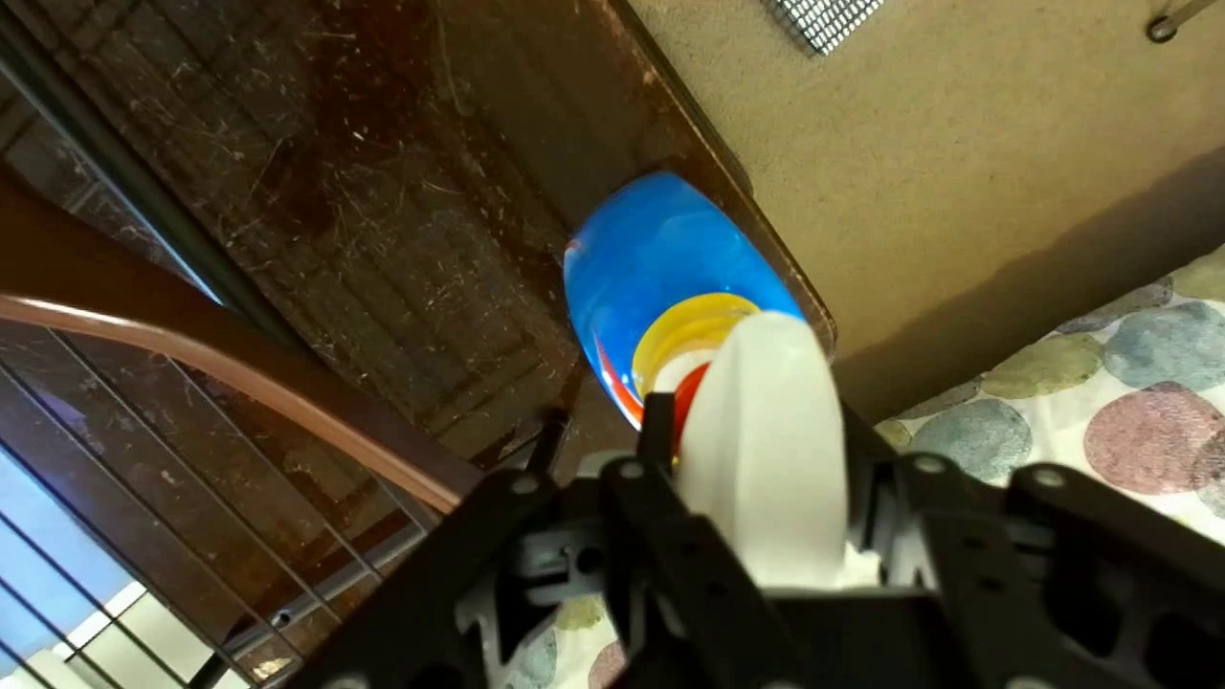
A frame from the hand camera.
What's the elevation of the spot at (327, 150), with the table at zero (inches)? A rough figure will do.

It's 0 inches up.

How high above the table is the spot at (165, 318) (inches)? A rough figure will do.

Its height is 8 inches.

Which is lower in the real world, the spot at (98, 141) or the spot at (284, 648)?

The spot at (284, 648) is lower.

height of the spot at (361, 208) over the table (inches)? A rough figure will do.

It's 0 inches up.

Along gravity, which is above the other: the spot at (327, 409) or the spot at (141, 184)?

It's the spot at (327, 409).

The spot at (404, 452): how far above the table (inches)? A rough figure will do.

Its height is 6 inches.

